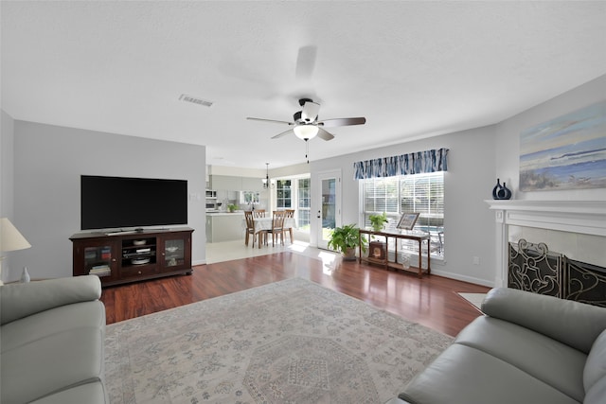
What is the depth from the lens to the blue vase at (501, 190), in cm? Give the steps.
Edges: (498, 178), (498, 199)
True size across the view ≈ 28.7 cm
Size in the image = 199 - 178 = 21 px
Focal length ≈ 240 px
Depth = focal length × true size / size in the image = 240 × 28.7 / 21 = 328.0 cm
